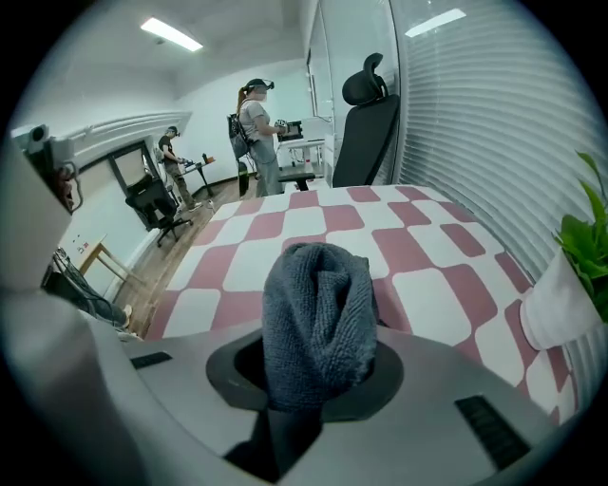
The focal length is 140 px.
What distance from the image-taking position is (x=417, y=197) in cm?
28.3

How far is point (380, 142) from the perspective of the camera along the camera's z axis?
356 mm

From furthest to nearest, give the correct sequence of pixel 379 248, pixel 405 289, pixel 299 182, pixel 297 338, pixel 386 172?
pixel 299 182, pixel 386 172, pixel 379 248, pixel 405 289, pixel 297 338

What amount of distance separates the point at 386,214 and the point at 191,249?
0.37 m

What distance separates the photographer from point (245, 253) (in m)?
0.20

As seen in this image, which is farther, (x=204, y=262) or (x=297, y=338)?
(x=204, y=262)

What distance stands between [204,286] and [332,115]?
1.74 metres

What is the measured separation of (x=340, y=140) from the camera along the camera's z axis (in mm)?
827

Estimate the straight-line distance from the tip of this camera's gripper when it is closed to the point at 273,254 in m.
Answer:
0.10

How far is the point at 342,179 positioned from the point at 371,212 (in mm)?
506

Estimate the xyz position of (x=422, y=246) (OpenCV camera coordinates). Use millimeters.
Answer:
(170, 5, 175)

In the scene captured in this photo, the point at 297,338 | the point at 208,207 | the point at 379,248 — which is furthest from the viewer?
the point at 208,207

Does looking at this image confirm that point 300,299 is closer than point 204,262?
Yes

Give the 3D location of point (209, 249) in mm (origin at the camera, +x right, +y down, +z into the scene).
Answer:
(-166, 11, 222)

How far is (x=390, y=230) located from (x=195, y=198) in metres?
4.21

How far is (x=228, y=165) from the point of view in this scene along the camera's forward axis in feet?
10.21

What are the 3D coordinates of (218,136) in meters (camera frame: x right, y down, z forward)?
(-2.037, -2.493, 2.586)

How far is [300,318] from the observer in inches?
2.50

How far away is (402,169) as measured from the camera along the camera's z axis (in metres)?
0.50

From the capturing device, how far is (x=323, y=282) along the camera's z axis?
0.07 meters

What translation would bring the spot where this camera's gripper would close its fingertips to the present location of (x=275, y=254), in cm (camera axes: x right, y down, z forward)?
(-3.5, -3.6, 8.9)

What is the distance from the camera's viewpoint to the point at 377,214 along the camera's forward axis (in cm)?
24.6

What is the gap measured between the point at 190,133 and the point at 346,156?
13.493 feet

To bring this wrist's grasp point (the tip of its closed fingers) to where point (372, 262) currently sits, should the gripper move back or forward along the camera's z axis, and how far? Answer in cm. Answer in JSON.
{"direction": "forward", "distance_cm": 6.1}

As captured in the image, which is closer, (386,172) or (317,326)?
(317,326)

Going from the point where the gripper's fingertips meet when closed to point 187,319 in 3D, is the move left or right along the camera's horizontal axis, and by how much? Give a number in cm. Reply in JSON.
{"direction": "left", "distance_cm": 13.2}

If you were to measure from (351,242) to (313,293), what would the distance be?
0.15 m
